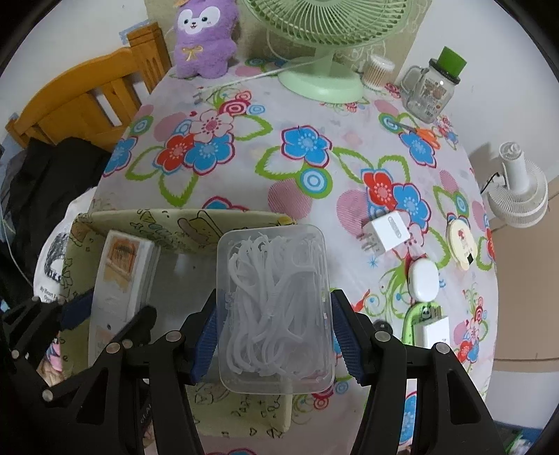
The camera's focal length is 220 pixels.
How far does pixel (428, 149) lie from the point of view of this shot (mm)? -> 310 mm
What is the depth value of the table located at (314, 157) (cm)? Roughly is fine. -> 28 cm
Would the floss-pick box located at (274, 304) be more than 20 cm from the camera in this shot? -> no
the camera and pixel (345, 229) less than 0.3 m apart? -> yes
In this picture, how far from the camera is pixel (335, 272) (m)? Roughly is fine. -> 0.23 m
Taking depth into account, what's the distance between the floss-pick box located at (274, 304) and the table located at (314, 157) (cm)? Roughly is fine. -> 23 cm
